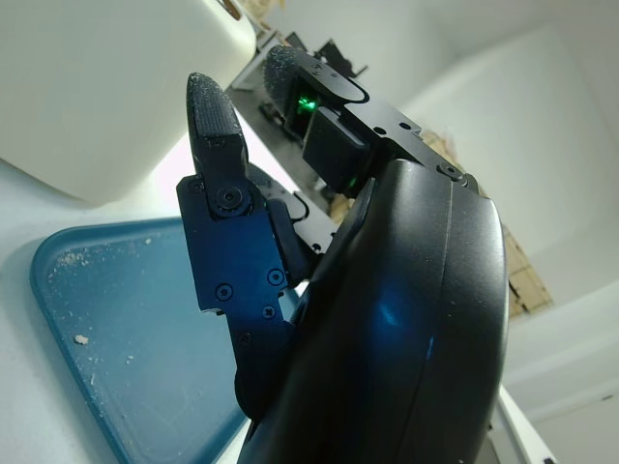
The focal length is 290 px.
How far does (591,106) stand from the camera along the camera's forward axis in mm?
2266

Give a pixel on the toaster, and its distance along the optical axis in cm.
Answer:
[97, 86], 13.9 cm

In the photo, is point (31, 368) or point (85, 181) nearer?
point (31, 368)

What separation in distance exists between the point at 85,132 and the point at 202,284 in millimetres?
132

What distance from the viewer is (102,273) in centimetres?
16.2

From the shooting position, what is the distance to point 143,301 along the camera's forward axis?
173mm

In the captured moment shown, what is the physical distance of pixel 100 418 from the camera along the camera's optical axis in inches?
4.80

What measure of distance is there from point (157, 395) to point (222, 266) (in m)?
0.120

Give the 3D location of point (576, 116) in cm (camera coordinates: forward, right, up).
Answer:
(229.6, 224.9, 89.8)

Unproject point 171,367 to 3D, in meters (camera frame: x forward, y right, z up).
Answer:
(0.165, -0.073, -0.080)

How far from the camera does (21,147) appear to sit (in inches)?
5.92

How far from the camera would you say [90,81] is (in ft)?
0.451

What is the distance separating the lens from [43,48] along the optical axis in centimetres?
12.6

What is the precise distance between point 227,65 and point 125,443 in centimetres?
18.5

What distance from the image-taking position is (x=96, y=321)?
0.481ft

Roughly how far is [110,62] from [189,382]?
173 mm

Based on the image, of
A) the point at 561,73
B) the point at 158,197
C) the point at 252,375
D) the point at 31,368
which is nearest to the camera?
the point at 252,375

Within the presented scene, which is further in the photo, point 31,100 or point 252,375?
point 31,100
